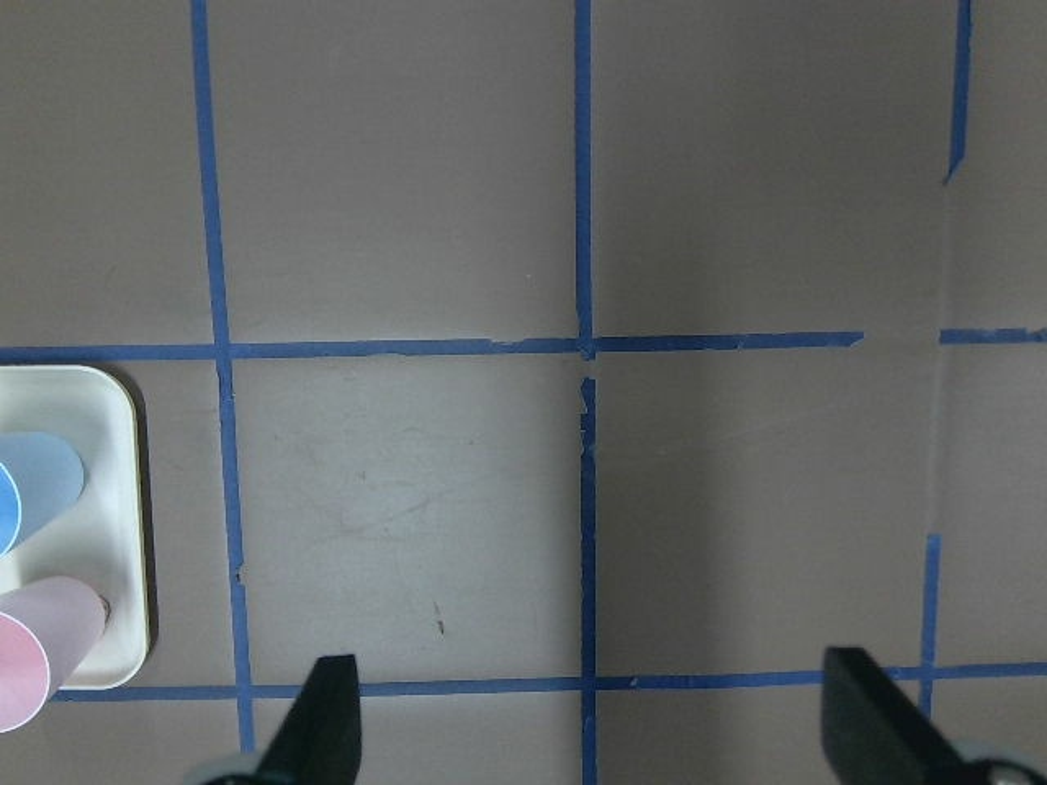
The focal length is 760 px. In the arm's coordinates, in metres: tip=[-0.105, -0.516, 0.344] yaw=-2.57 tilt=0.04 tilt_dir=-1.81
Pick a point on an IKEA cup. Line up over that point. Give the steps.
IKEA cup: at (41, 470)
Going straight down, the gripper lands at: (536, 436)
Error right in the image ≈ -0.300 m
Error up in the image ≈ -0.007 m
Image right, in the arm's axes = (cos(yaw), sin(yaw)) = (cos(-2.57), sin(-2.57)) = (-0.841, -0.541)
Image up, in the arm's axes = (-sin(yaw), cos(yaw)) = (0.541, -0.841)
Move = error right × image right + error up × image up = -0.300 × (-0.841, -0.541) + (-0.007) × (0.541, -0.841) = (0.249, 0.168) m
Goal = tip + move = (-0.105, -0.516) + (0.249, 0.168) = (0.144, -0.348) m
Length of the move = √(0.249² + 0.168²) = 0.300 m
Lined up before moving (within 0.02 m)? 0.300 ≥ 0.02, so no
